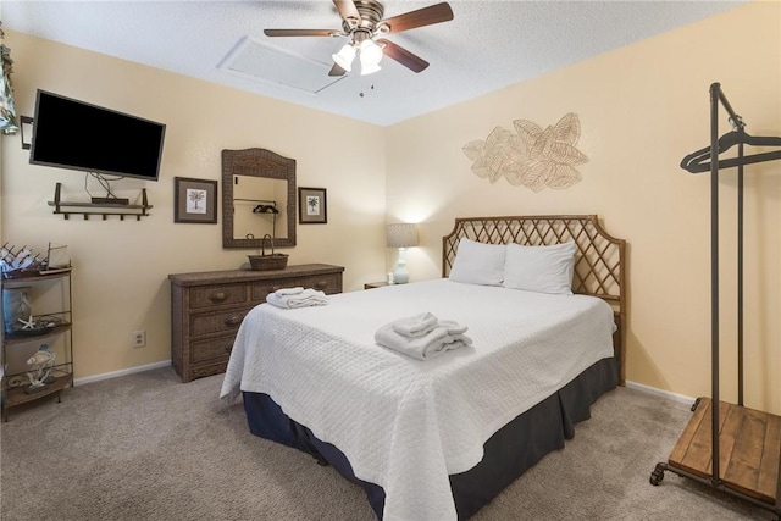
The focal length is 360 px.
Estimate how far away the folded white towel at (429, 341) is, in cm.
143.3
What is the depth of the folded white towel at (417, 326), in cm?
148.7
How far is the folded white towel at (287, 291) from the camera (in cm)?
228.5
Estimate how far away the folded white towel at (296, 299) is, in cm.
224.6
